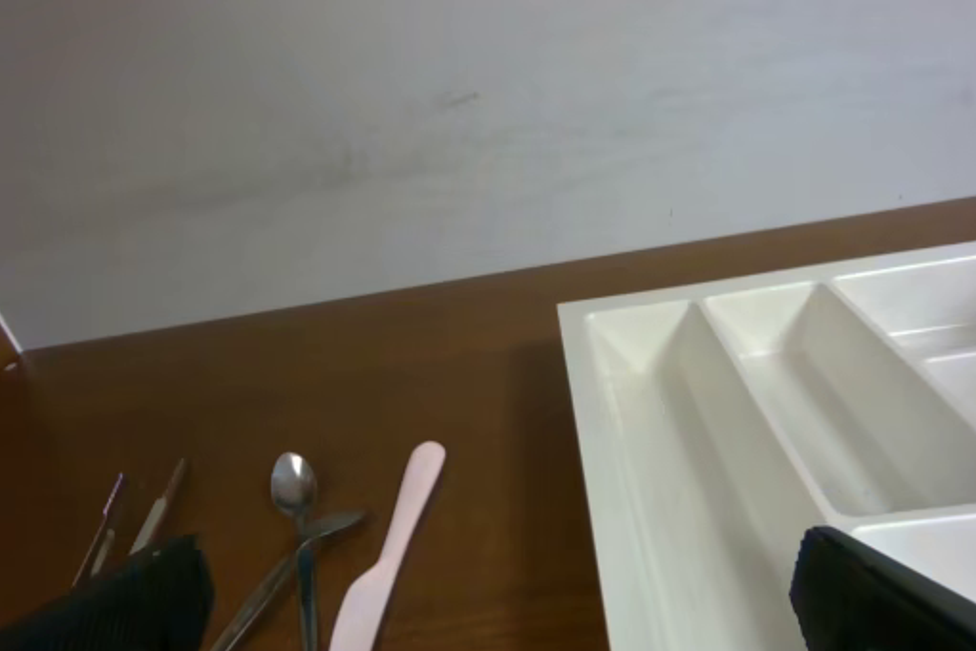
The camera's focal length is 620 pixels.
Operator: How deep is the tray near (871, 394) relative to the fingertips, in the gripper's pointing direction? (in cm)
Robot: About 22.5 centimeters.
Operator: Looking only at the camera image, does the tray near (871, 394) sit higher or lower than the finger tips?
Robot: Higher.
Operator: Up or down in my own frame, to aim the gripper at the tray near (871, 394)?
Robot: Down.
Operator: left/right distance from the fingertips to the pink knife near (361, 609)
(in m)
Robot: 0.070 meters to the left.
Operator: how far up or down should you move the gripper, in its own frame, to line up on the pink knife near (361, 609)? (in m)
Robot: 0.176 meters down.
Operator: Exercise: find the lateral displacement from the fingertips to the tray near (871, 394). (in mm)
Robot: 203 millimeters to the right.
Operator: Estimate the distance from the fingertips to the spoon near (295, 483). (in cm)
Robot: About 30.4 centimeters.
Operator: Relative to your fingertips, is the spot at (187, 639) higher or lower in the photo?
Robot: Lower.
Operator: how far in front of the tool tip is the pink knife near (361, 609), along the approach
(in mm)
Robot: About 143 millimeters.
